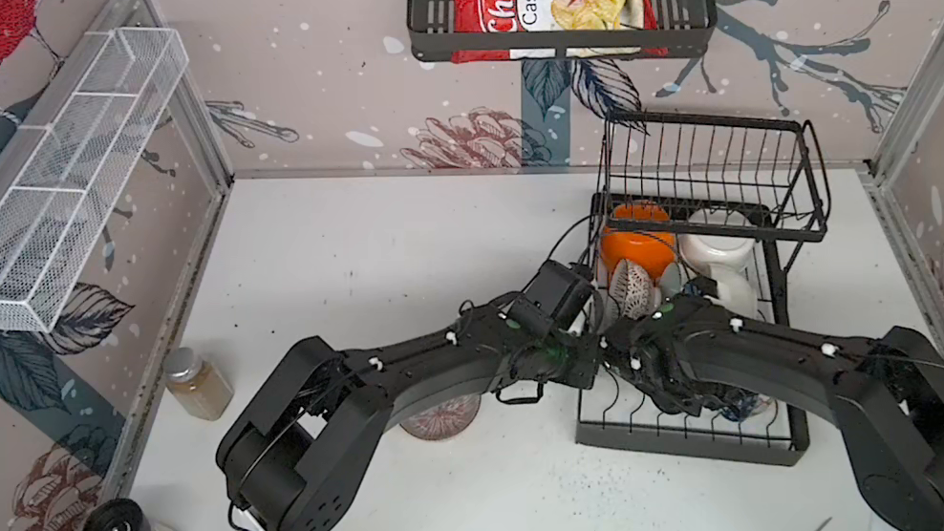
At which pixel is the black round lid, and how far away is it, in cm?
(116, 517), 74.2 cm
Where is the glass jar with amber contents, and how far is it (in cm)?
(195, 383), 88.2 cm
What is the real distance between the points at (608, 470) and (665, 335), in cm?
30.7
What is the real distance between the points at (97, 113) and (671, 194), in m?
0.831
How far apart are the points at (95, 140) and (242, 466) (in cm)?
54.5
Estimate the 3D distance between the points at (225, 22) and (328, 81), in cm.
17.2
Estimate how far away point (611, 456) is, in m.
0.902
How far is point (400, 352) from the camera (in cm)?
57.5
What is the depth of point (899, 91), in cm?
115.4
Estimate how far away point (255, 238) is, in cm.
117.9
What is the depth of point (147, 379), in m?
1.029
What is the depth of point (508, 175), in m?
1.262
